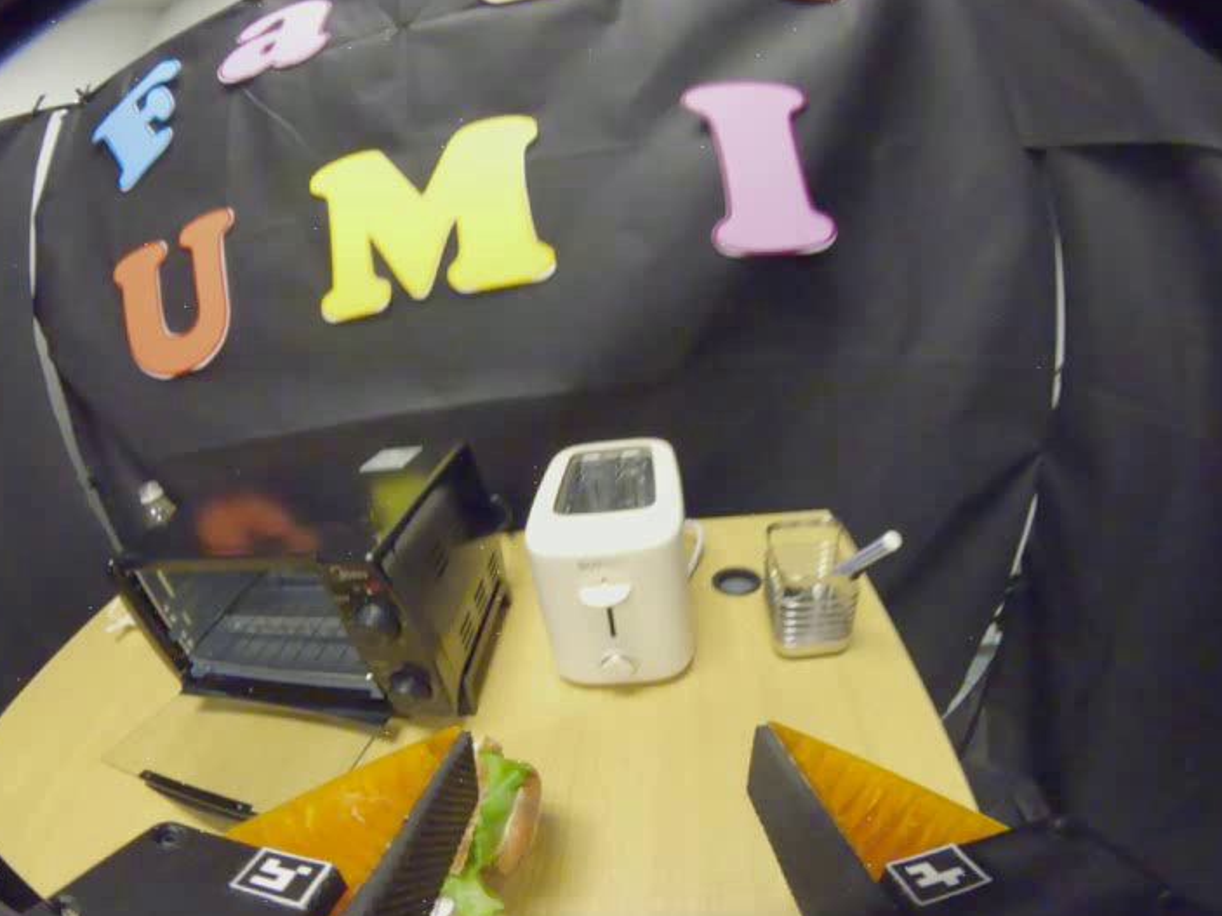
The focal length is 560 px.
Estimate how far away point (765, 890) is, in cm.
26.4
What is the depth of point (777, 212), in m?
0.62
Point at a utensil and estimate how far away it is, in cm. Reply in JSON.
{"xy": [817, 586], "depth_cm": 47.6}
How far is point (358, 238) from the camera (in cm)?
68.5
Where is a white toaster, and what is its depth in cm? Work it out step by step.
Location: (614, 560)
Opposite edges: (530, 573), (696, 554)
Apparent span = sqrt((696 - 530)**2 + (573 - 554)**2) = 167 px
Physical span ~ 13.4 cm
Depth = focal length * physical span / apparent span = 560 * 13.4 / 167 = 44.9 cm
